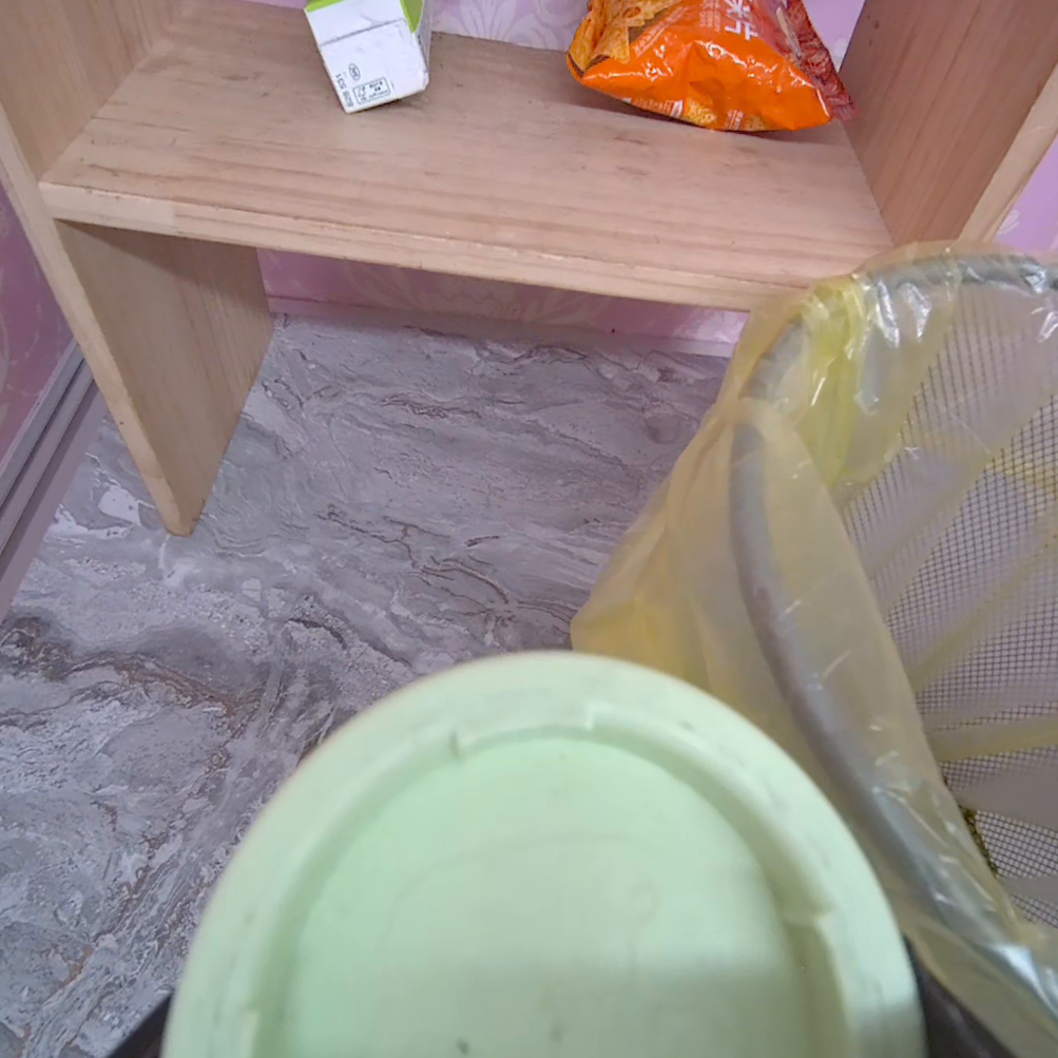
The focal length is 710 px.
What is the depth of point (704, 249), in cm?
31.7
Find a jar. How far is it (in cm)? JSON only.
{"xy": [537, 936], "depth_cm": 7.9}
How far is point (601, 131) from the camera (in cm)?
36.7
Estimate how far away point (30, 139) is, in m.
0.278
